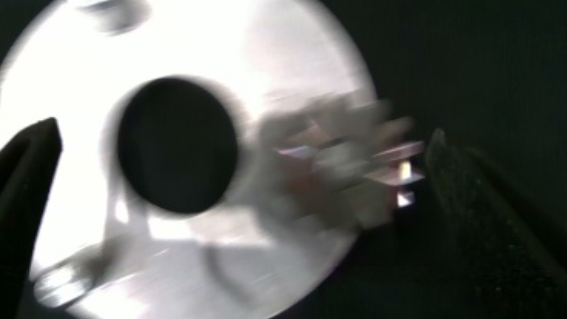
Comparing how far point (82, 282) and point (56, 73) are from the camera, the farther is point (56, 73).
The straight-line distance between the white disc at pixel (171, 25) and point (80, 34) is 33 millimeters.
The depth at the white disc at pixel (171, 25) is 172 millimeters.
The distance from the camera to point (80, 34) is 169 millimeters.
Relative to the camera, point (290, 99) sits at a depth of 177 millimeters.
Point (282, 304) is at a depth of 178 millimeters.
In this image, the depth of point (345, 147) is roughly 152 millimeters.
From the viewpoint of this photo, point (484, 104) is 188 millimeters away.
